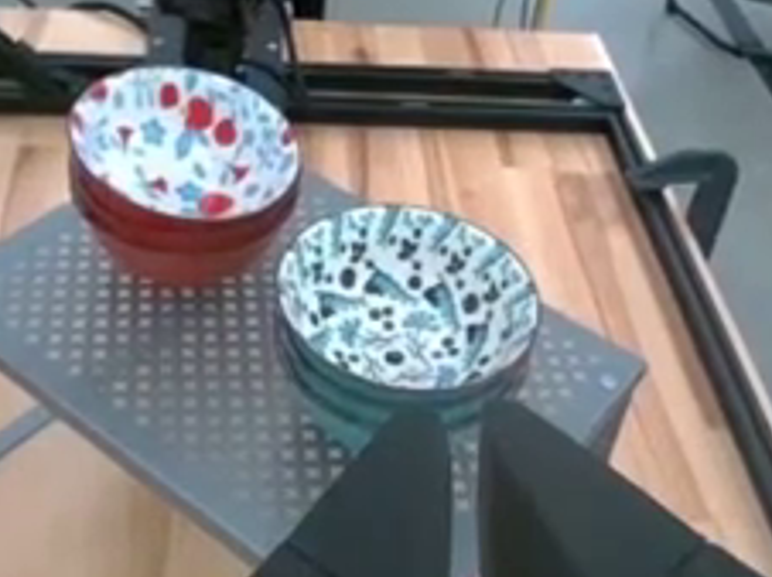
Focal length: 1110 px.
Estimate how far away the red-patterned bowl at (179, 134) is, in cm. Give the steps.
Actual size ≈ 11.4 cm
Opposite edges: (73, 145), (295, 145)
Size in pixels = 295 - 73 = 222 px
Depth = focal length × actual size / size in pixels = 1110 × 11.4 / 222 = 57.0 cm
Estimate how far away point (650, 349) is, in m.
0.818
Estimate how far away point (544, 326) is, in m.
0.609
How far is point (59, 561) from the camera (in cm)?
63.2
